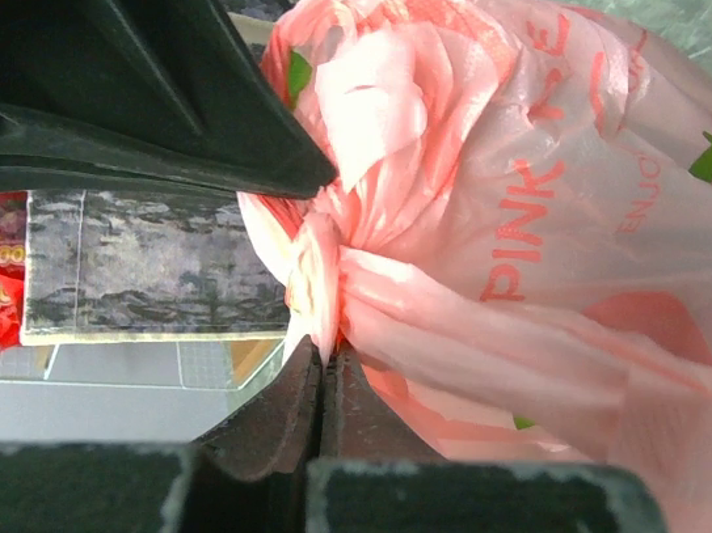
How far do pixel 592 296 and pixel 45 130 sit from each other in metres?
0.153

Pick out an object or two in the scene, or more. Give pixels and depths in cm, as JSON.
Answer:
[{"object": "knot", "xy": [315, 262], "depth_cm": 14.0}, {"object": "bag", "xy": [614, 242], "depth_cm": 17.6}]

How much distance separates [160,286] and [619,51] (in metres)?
0.273

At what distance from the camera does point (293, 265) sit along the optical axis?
144 mm

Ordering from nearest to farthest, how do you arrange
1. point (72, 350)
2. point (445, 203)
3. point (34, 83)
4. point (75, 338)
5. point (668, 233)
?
point (34, 83), point (445, 203), point (668, 233), point (75, 338), point (72, 350)

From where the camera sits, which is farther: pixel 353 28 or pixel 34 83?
pixel 353 28

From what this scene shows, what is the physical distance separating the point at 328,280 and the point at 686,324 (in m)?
0.126

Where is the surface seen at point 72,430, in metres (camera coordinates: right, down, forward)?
(-0.338, 0.196, 0.666)

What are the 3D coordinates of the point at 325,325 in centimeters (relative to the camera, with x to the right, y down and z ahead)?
(-0.7, 1.4, 13.4)

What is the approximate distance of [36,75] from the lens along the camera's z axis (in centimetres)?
12.5

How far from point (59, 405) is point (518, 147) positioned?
26.78 inches

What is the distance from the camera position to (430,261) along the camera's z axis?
0.156m

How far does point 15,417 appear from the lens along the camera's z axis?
2.089ft

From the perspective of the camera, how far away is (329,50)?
0.531ft

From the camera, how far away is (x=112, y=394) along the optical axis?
717mm

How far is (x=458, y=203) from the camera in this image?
15.9 centimetres

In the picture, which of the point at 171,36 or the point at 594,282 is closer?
the point at 171,36

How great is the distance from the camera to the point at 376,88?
0.155 metres
